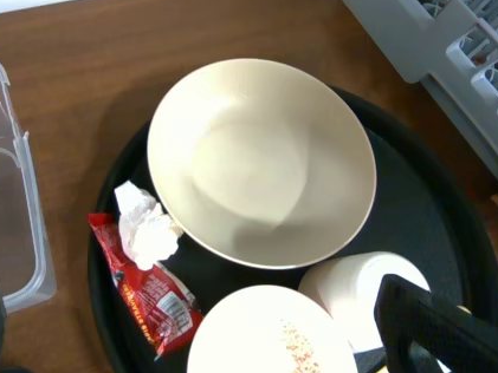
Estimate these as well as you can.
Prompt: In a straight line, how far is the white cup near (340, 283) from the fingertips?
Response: I estimate 8.6 in.

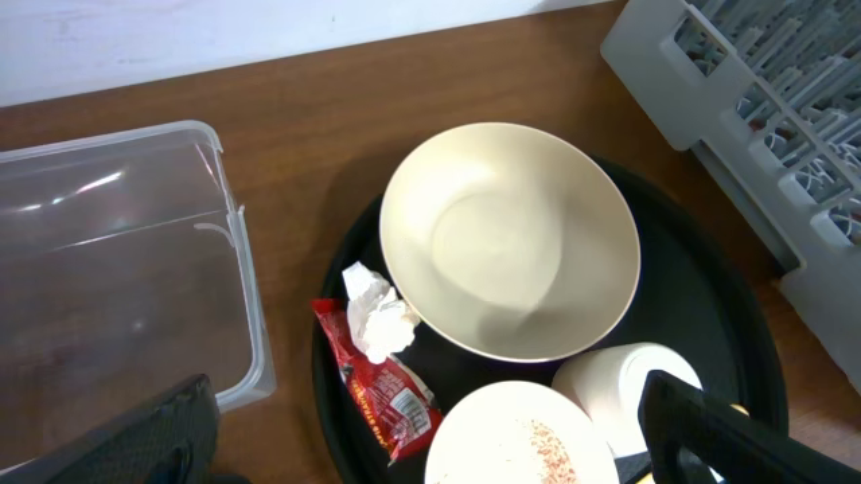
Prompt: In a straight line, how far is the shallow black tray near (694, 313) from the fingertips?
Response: I estimate 14.3 in.

